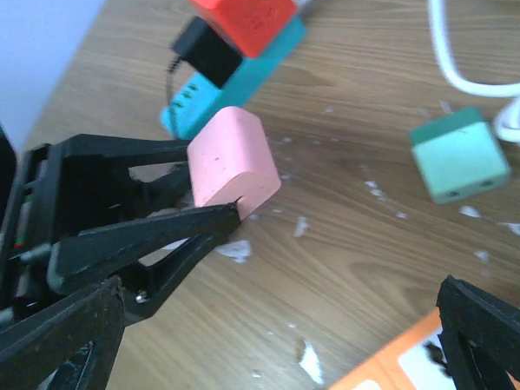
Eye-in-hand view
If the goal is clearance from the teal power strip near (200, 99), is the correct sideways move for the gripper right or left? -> Right.
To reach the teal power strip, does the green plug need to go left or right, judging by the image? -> Left.
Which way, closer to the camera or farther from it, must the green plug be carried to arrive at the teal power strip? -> Farther.
